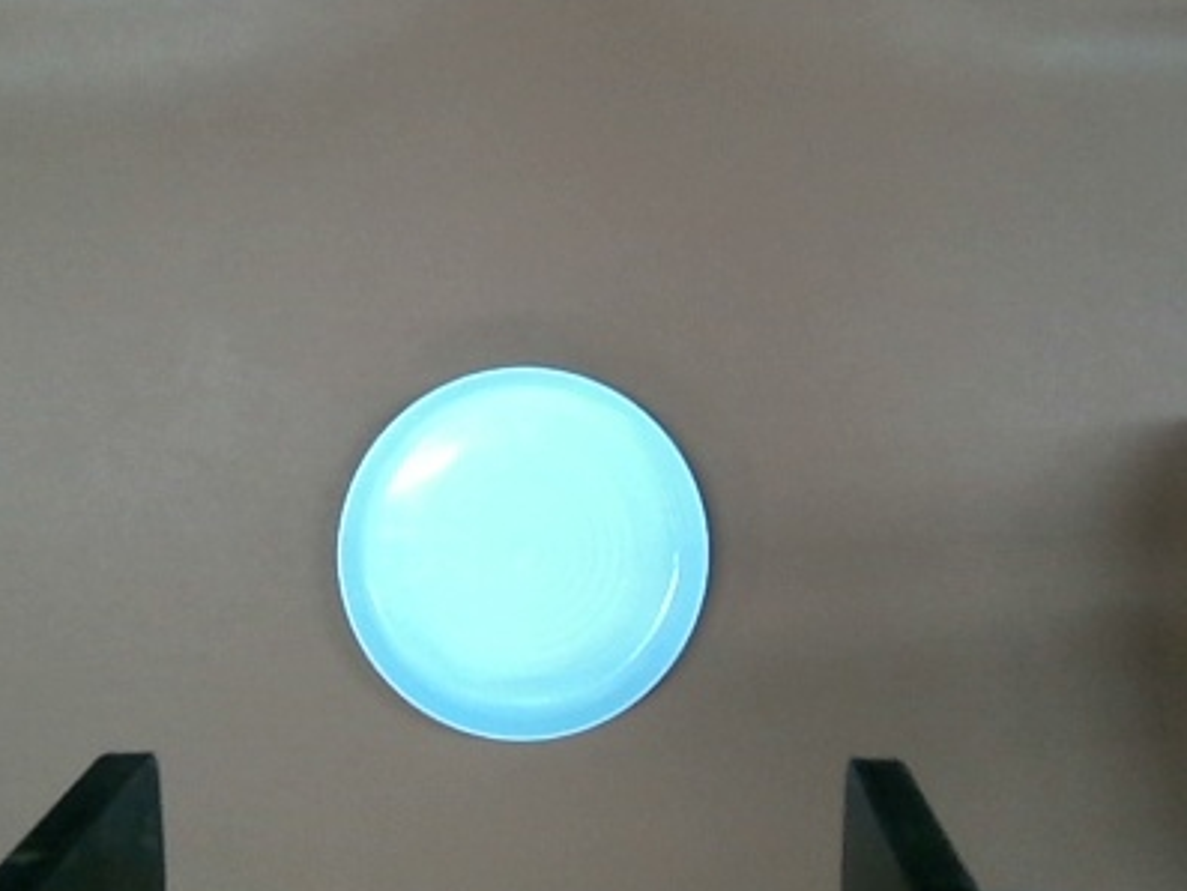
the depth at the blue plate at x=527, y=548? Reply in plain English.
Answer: The camera sees the blue plate at x=527, y=548 at a depth of 59.3 centimetres.
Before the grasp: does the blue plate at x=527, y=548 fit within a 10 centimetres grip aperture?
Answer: no
